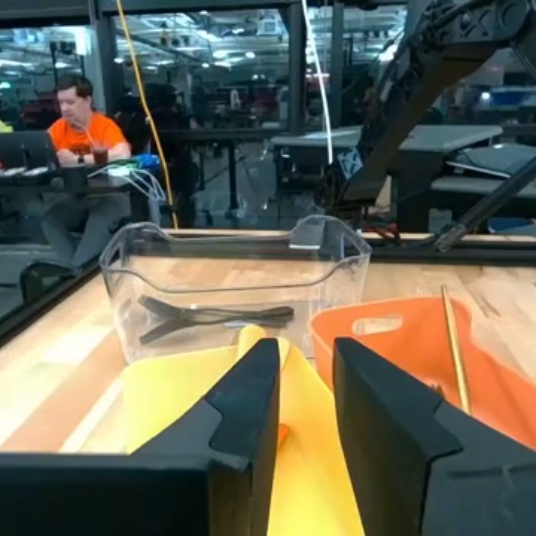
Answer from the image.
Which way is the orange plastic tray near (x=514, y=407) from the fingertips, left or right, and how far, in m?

Right 0.177 m.

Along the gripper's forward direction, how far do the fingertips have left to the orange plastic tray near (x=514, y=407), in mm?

202 mm.

